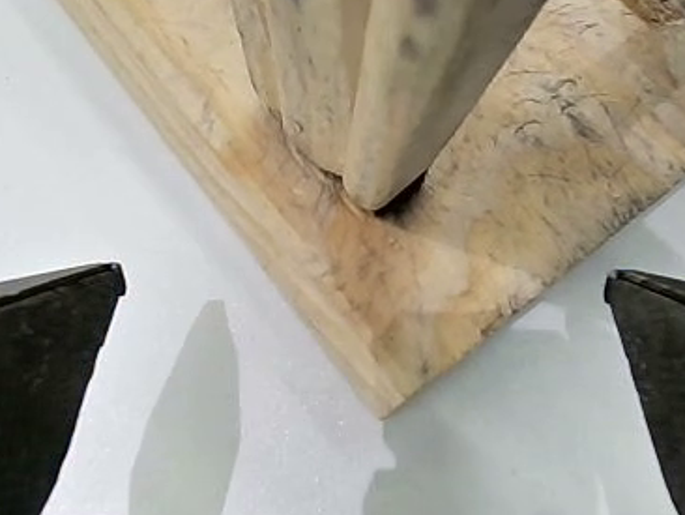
**Estimate how far from the lens the spot at pixel (311, 470) is. A rough figure will do.**
The depth is 12cm.

**Say how far the spot at pixel (311, 470) is from the spot at pixel (148, 251). A rough figure will do.**
Somewhere around 6cm.

**How far is the spot at pixel (579, 32) from me, looking through this camera? A rough figure will do.**
Approximately 14cm.

**the spot at pixel (124, 426) further than 20cm from cam**
no

**Estimate the camera's range to the spot at pixel (148, 251). A rough figure will do.**
I'd say 13cm.

